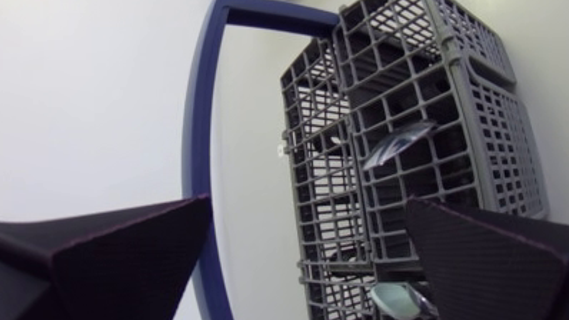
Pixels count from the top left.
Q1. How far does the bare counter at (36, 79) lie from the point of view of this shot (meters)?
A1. Relative to the camera, the bare counter at (36, 79) sits at a depth of 0.557 meters.

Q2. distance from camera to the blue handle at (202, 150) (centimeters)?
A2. The blue handle at (202, 150) appears at a camera distance of 13.0 centimeters.

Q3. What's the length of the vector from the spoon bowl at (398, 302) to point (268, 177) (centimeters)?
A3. Measured in 3D, the distance from the spoon bowl at (398, 302) to point (268, 177) is 40.8 centimeters.

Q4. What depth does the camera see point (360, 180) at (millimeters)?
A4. Seen from the camera, point (360, 180) lies at a depth of 178 millimeters.

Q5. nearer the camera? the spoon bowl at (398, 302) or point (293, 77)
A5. Of the spoon bowl at (398, 302) and point (293, 77), the one in front from the camera's view is the spoon bowl at (398, 302).

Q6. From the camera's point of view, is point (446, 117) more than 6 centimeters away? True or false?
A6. True.

